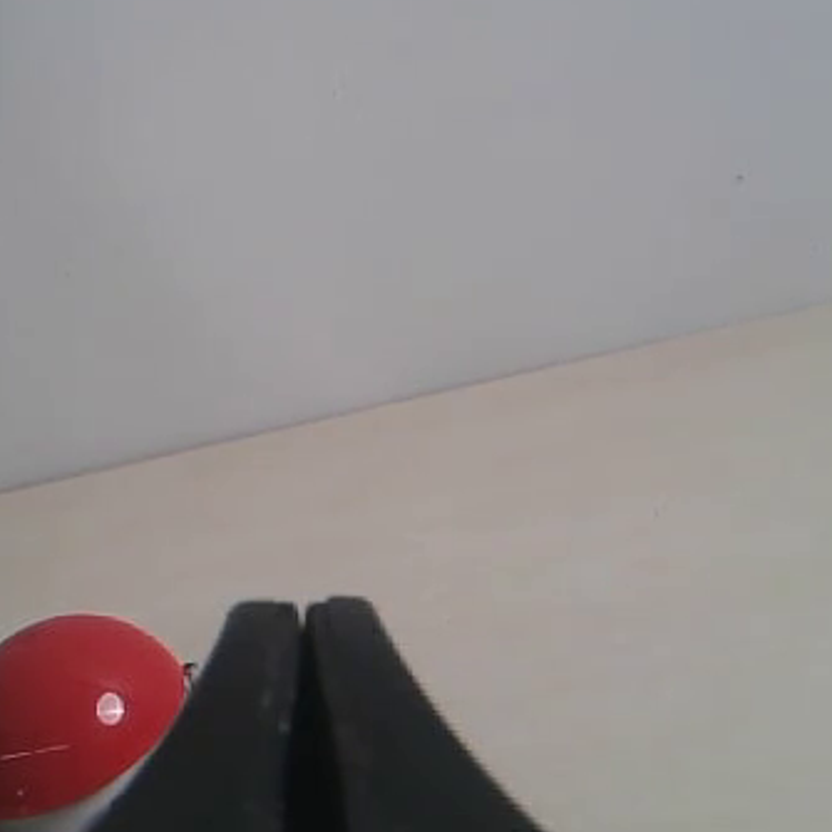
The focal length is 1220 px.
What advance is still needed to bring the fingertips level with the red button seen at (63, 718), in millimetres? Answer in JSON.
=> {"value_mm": 257}
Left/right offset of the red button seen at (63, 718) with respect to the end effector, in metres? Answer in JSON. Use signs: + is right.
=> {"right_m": -0.078}
